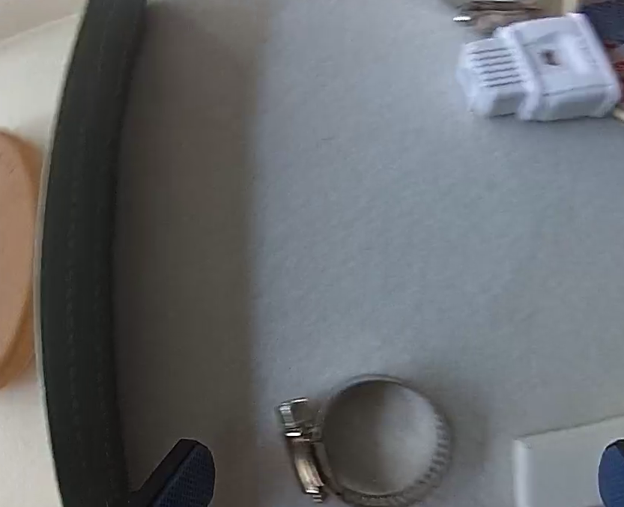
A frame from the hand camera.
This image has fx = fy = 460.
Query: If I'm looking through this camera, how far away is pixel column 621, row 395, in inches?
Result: 4.1 in
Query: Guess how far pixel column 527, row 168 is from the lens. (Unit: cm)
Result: 11.5 cm
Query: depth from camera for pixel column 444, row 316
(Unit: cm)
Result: 11.2 cm
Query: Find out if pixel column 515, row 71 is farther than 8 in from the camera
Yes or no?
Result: No
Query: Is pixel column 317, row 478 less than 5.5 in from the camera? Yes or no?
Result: Yes
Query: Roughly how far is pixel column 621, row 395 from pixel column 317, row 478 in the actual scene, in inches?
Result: 3.5 in
